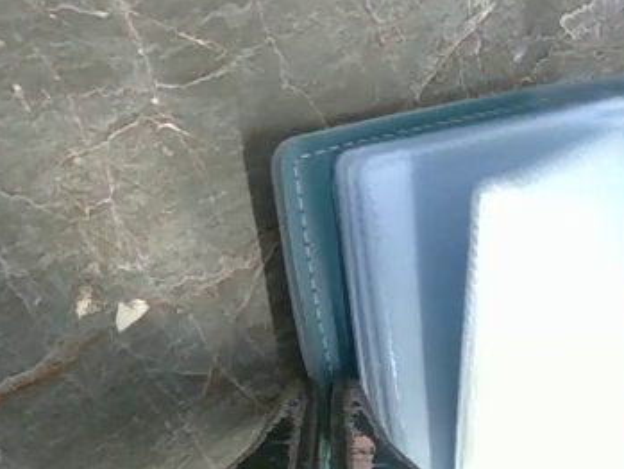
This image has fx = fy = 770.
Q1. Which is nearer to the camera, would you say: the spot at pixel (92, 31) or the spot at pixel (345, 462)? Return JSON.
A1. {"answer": "spot at pixel (345, 462)"}

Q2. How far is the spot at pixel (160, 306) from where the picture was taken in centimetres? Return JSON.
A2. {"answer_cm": 13.3}

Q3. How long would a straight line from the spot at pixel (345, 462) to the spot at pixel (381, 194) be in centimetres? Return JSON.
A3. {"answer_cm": 5.8}

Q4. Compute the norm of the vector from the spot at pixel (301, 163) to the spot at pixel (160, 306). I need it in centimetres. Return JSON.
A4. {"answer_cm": 3.5}

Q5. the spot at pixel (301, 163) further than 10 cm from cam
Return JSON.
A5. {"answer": true}

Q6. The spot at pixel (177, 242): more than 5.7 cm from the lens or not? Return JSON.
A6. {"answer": true}

